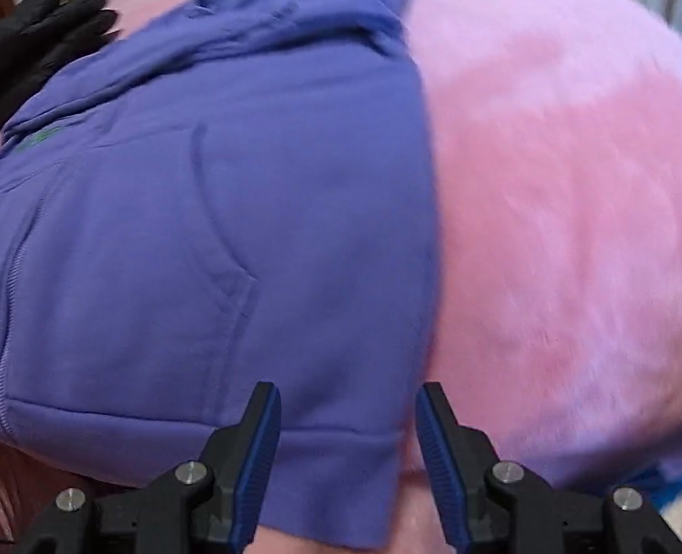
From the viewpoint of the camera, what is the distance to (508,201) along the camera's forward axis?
18.2 centimetres

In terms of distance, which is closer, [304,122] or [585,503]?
[585,503]

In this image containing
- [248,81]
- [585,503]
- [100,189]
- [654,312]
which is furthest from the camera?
[248,81]

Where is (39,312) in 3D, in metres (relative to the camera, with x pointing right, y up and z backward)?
(-0.177, -0.020, -0.196)

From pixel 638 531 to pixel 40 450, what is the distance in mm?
272

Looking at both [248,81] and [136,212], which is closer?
[136,212]

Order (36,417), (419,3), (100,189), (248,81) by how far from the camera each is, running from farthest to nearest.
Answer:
(419,3) > (248,81) > (100,189) > (36,417)

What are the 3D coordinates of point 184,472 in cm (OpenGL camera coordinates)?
(-3.2, -4.0, -7.4)

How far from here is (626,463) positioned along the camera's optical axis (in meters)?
0.169

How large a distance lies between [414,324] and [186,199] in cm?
13.5

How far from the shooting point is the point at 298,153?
0.215 meters

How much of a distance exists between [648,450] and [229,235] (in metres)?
0.249

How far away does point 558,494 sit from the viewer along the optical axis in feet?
0.222

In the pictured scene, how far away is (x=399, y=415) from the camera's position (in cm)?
15.6

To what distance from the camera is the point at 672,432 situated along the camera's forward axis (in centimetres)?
15.6

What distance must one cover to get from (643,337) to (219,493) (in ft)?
0.576

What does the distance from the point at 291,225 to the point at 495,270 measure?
94mm

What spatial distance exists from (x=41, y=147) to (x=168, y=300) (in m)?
0.289

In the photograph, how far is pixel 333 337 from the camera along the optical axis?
164 mm

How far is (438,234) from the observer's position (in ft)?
0.591

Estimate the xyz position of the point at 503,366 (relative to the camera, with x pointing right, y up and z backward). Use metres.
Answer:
(0.066, -0.036, -0.157)

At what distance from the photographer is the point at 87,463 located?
6.84 inches

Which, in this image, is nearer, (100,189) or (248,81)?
(100,189)
